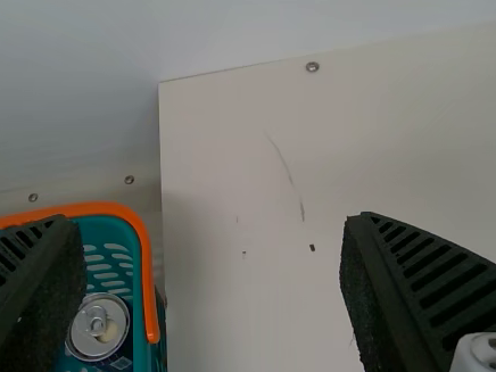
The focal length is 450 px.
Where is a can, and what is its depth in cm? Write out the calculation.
Position in the image: (99, 340)
Opposite edges: (99, 294), (99, 369)
Size in pixels = 369 − 294 = 75 px
Physical size ≈ 5.7 cm
Depth = focal length × physical size ÷ size in pixels = 450 × 5.7 ÷ 75 = 34.2 cm
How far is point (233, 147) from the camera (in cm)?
43.6
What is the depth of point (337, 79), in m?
0.462
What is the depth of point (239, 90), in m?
0.471
